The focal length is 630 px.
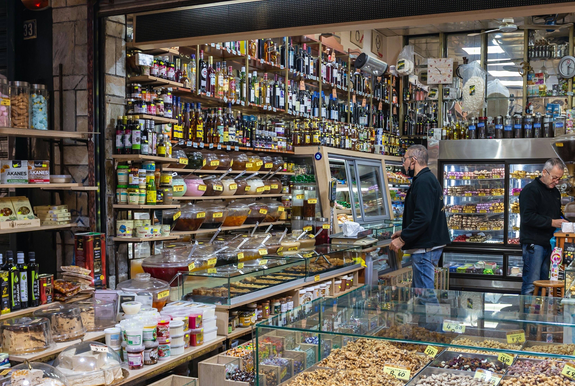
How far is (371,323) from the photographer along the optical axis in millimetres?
2914

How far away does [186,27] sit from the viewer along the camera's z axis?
204 inches

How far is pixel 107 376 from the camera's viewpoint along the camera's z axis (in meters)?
3.48

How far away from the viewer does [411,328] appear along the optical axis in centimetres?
293

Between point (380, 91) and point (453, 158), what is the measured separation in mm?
1845

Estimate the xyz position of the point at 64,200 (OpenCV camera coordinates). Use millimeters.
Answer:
(-1826, 67, 5282)

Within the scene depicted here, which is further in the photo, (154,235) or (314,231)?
(314,231)

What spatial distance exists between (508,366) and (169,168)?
12.2ft

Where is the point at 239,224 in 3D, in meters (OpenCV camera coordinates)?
(-0.48, 0.32, 6.47)

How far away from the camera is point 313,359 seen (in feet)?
9.15

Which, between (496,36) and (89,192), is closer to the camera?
(89,192)

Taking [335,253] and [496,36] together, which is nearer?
[335,253]

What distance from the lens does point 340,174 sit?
26.9 feet

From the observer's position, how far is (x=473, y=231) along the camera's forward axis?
9.26 metres

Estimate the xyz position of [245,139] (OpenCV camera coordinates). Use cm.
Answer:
(-43, -55, 670)

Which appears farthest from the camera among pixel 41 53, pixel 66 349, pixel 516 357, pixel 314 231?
pixel 314 231

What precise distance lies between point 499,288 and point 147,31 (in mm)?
6107

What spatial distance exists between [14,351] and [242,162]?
131 inches

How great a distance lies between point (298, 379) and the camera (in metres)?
2.64

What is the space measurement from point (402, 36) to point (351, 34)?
234cm

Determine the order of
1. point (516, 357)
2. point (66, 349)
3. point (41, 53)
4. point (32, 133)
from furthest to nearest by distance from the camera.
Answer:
1. point (41, 53)
2. point (32, 133)
3. point (66, 349)
4. point (516, 357)

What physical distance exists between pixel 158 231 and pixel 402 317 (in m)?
2.89

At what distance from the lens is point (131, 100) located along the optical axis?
5.39 meters
